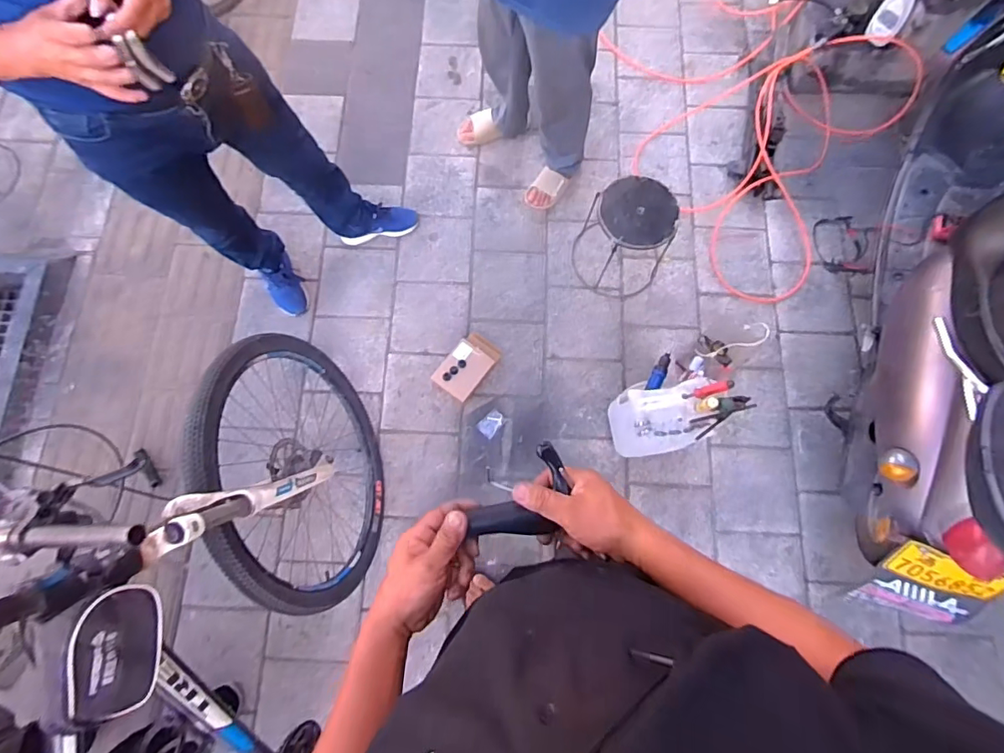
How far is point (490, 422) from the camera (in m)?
1.57
